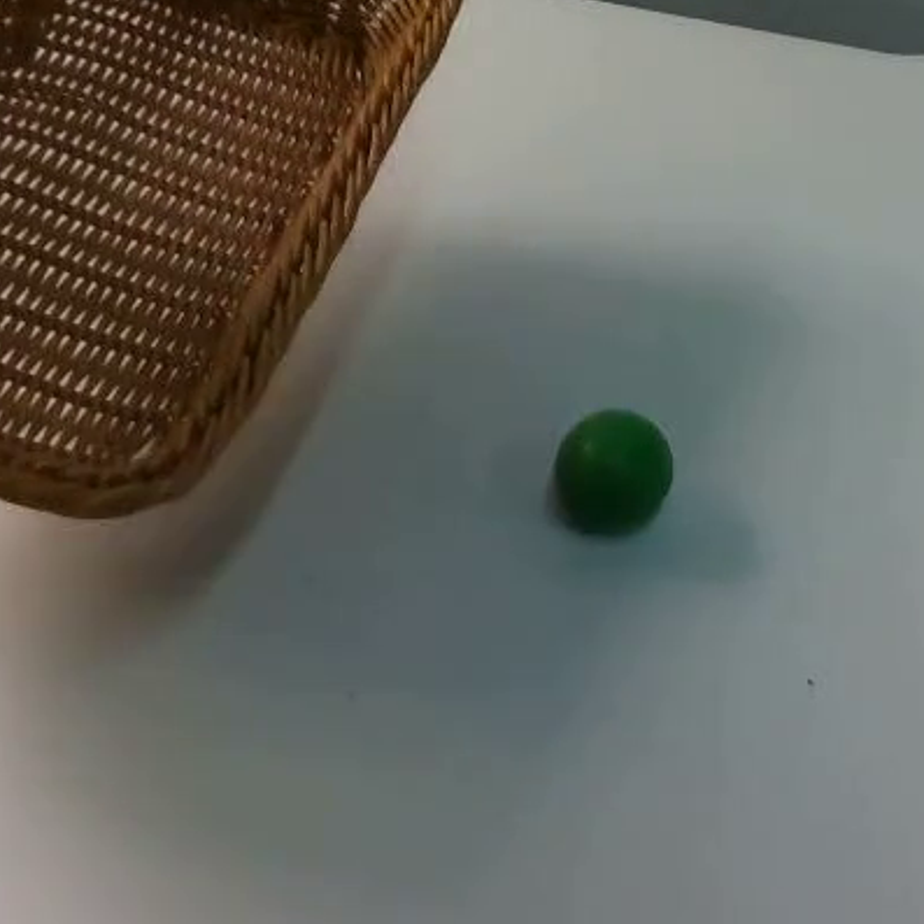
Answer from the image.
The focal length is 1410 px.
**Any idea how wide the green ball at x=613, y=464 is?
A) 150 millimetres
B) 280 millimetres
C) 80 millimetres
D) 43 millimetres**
D) 43 millimetres

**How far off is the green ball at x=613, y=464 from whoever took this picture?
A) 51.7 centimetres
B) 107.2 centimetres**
A) 51.7 centimetres

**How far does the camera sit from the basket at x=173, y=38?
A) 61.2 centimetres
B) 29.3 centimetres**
A) 61.2 centimetres

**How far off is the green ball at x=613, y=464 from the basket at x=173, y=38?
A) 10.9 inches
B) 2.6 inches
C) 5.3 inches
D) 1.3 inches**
A) 10.9 inches

